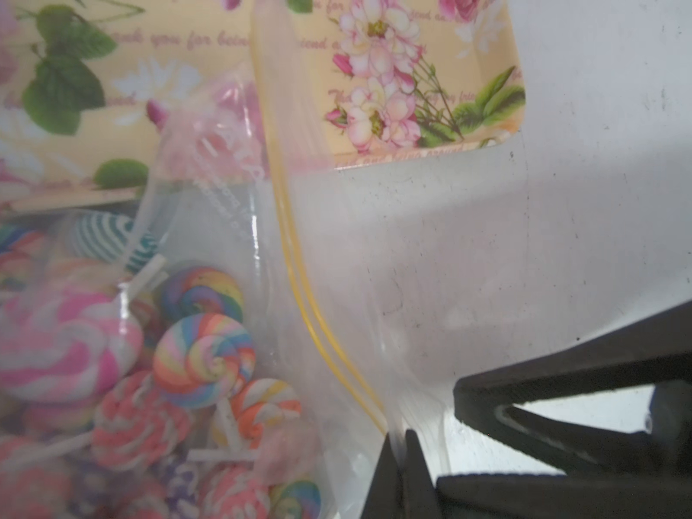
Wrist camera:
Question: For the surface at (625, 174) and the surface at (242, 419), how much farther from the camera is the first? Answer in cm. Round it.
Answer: about 6 cm

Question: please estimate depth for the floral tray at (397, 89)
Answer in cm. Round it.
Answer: about 13 cm

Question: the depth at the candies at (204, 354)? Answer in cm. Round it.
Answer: about 9 cm

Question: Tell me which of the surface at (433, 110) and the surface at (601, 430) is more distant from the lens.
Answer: the surface at (433, 110)

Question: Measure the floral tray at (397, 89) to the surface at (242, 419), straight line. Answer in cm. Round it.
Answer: about 14 cm

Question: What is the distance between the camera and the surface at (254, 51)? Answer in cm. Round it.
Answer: about 12 cm

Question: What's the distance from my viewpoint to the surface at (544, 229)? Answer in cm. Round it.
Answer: about 15 cm

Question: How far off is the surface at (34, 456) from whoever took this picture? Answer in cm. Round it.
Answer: about 8 cm

